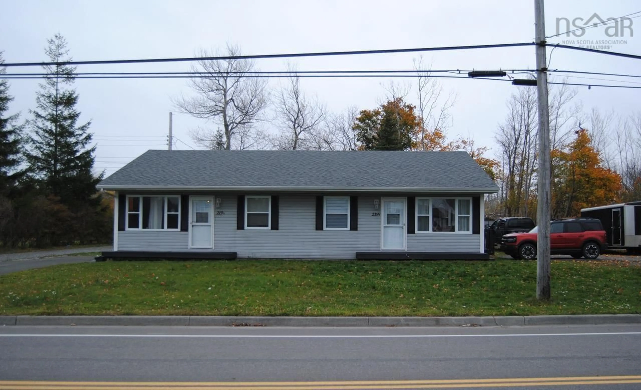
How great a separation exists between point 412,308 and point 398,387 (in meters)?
5.87

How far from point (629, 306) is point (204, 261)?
13214 millimetres

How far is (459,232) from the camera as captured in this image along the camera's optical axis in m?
19.9

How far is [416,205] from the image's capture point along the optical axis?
20062 mm

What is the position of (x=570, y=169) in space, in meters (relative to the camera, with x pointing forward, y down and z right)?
(41.91, -2.07, 20.22)

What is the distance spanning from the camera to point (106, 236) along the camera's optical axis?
131ft

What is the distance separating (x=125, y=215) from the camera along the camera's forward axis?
20.2m

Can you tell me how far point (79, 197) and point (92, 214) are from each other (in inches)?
96.1

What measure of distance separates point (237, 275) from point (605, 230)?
2176 cm

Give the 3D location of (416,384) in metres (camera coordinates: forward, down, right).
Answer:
(6.43, 2.35, 1.19)

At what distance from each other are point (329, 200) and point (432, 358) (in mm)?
12594

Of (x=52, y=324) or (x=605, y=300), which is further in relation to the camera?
(x=605, y=300)

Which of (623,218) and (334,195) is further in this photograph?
(623,218)

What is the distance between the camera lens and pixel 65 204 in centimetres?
3841

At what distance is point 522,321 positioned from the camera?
36.7 feet

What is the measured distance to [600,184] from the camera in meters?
41.1

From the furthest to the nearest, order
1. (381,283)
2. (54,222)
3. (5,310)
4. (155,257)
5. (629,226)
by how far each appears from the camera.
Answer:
(54,222) → (629,226) → (155,257) → (381,283) → (5,310)

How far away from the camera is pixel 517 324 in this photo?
11.1 m

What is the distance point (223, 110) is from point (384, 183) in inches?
1150

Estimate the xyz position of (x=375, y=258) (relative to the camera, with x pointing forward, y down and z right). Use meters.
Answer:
(19.27, 2.38, 2.05)

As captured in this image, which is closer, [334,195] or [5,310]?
[5,310]

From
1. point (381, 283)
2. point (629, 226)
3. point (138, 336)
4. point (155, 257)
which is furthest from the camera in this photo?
point (629, 226)

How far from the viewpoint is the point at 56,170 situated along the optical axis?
38812mm
